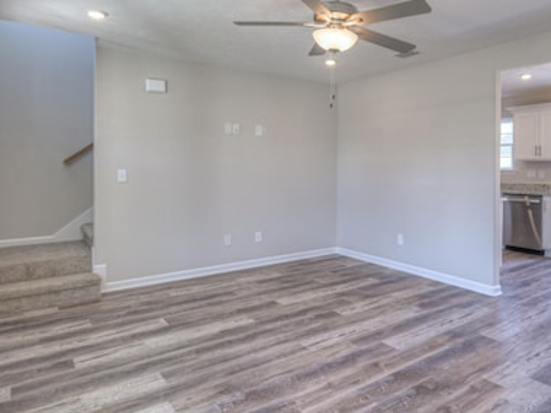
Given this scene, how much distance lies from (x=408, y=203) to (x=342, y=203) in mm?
1295

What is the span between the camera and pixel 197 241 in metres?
5.28

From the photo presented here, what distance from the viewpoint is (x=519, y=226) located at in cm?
593

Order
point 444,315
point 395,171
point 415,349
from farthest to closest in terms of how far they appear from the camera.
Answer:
point 395,171, point 444,315, point 415,349

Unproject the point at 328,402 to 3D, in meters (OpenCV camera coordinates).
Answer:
(0.32, 1.11, 2.47)

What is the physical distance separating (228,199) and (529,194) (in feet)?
14.5

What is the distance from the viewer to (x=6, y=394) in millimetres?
2847

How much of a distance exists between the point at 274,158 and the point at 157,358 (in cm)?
314

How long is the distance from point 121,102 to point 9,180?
5.82ft

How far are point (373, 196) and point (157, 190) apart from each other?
272 cm

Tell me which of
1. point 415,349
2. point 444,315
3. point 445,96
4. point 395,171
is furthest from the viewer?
point 395,171

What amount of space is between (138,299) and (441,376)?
120 inches

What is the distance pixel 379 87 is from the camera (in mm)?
5344

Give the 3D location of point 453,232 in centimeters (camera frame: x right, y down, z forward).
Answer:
(201, 30, 446)

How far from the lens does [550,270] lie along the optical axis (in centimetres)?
490

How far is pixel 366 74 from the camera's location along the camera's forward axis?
536 centimetres

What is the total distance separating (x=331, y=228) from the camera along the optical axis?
245 inches

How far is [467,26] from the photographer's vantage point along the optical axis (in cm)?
327

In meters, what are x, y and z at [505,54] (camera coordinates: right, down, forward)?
(2.28, -1.51, 3.70)

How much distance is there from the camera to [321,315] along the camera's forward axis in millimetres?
3814

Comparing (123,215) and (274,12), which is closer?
(274,12)

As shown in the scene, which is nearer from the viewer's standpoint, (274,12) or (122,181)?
(274,12)

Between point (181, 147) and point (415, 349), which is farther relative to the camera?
point (181, 147)
